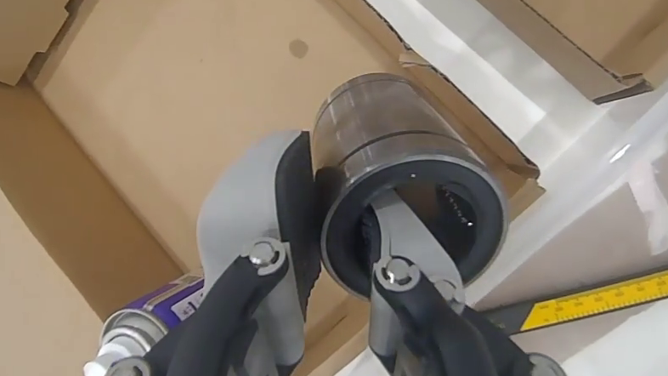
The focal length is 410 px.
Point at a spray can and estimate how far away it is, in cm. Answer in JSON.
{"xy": [133, 330], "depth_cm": 17.2}
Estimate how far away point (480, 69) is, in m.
0.221
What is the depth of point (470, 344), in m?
0.076
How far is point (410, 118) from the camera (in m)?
0.127
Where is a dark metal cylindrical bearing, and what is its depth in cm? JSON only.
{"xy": [378, 137], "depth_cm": 12.0}
